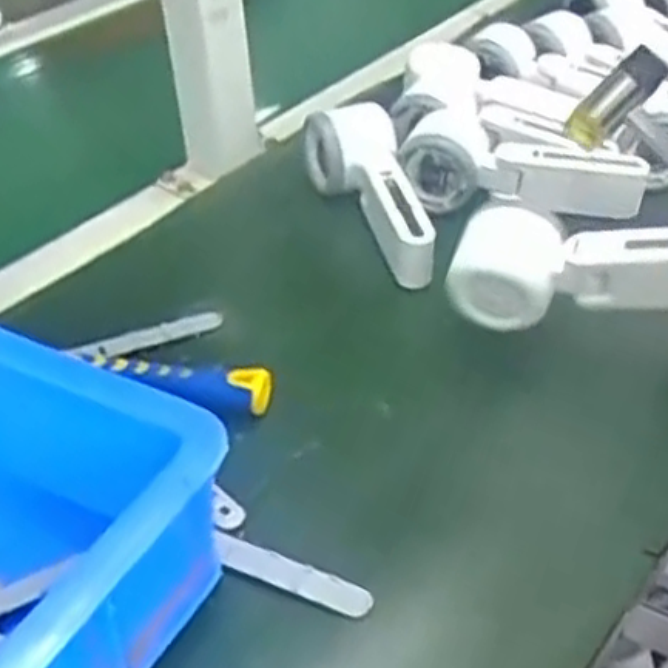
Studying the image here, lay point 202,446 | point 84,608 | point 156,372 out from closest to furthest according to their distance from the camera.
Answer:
point 84,608 < point 202,446 < point 156,372

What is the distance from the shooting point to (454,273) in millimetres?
546

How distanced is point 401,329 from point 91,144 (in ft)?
2.859

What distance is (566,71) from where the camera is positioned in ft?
2.545

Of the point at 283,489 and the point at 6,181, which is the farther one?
the point at 6,181

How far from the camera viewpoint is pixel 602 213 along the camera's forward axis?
68.8cm

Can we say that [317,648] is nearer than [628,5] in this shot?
Yes

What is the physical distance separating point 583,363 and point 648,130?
135 millimetres

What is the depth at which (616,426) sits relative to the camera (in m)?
0.577

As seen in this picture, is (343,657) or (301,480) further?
(301,480)

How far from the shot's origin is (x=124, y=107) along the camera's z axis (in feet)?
4.372

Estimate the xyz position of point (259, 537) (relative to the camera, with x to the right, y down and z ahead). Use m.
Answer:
(-0.035, 0.097, 0.480)

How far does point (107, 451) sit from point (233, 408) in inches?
4.22

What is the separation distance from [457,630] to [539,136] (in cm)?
38.0

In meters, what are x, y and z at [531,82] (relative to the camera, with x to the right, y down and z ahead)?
(0.153, -0.195, 0.771)

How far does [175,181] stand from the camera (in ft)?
2.417

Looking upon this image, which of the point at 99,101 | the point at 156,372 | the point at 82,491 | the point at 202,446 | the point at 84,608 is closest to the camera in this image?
the point at 84,608

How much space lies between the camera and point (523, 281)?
53.4 centimetres

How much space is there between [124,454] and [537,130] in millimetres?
403

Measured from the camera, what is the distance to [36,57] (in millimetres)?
1296

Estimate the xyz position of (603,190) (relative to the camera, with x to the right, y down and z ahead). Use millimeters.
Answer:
(184, -98, 676)

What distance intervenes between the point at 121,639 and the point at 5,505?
11.4 centimetres

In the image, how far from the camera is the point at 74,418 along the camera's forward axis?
0.446 metres
